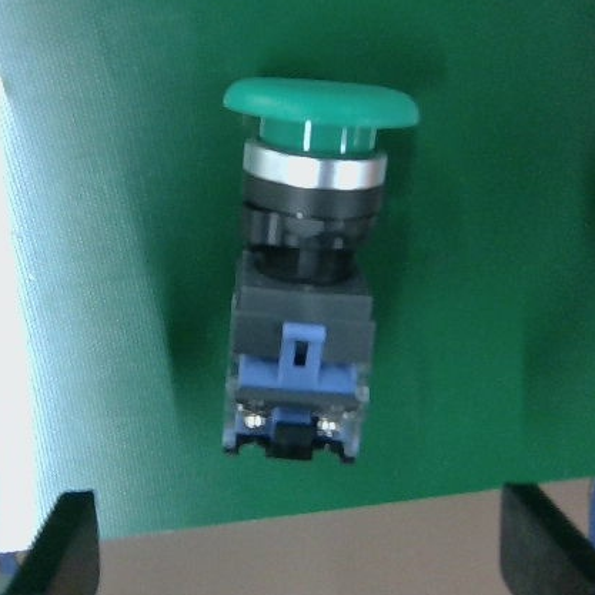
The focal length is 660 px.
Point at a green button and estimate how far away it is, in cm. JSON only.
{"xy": [310, 116], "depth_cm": 12.9}
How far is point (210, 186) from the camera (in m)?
0.158
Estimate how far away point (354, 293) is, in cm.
13.2
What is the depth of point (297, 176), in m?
0.129
